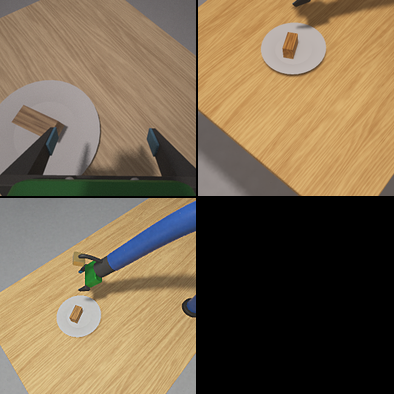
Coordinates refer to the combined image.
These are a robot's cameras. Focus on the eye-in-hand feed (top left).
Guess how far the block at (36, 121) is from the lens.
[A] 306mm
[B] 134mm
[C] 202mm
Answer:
[C]
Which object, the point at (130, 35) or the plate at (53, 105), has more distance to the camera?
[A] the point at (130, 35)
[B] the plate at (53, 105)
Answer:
[A]
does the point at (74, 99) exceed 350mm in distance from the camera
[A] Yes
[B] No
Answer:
[B]
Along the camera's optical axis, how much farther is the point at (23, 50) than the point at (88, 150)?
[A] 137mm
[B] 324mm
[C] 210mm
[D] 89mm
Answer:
[D]
